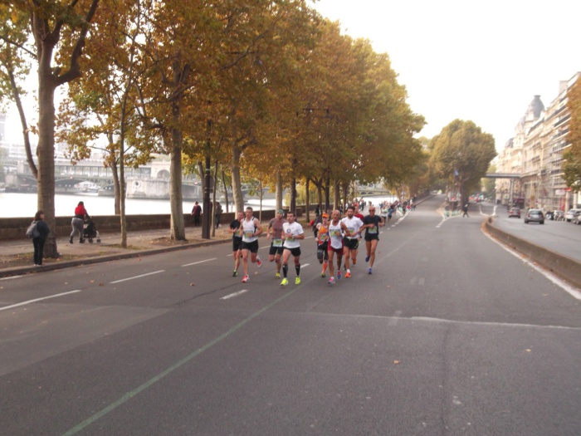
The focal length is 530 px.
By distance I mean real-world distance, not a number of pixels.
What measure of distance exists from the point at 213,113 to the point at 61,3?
30.7ft

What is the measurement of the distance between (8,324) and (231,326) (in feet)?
9.96

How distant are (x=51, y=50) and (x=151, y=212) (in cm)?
3884

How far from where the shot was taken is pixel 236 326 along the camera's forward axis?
23.1 ft

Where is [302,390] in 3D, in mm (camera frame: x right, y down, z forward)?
(104, 1488, 4590)

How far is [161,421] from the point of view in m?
3.94

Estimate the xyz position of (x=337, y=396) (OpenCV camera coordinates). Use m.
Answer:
(0.39, 1.49, 4.45)

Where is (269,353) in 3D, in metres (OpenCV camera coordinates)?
(-0.23, 1.46, 5.74)

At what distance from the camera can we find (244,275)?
11.6 metres

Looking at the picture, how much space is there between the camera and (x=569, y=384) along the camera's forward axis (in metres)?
4.84

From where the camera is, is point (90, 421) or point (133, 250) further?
point (133, 250)

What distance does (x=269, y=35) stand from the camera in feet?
64.7

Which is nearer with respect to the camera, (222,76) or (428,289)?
(428,289)

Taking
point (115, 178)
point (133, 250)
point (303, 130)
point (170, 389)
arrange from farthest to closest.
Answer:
point (303, 130), point (115, 178), point (133, 250), point (170, 389)

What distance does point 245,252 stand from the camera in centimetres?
1130

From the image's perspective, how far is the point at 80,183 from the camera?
234 feet

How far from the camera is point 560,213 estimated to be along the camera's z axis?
70.6m

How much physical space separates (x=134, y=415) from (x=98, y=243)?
1687 centimetres

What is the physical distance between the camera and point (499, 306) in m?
8.73

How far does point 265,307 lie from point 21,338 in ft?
11.4

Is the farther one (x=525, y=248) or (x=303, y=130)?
(x=303, y=130)

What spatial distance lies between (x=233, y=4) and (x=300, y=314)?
12873 mm

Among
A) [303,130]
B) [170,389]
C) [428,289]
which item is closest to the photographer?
[170,389]
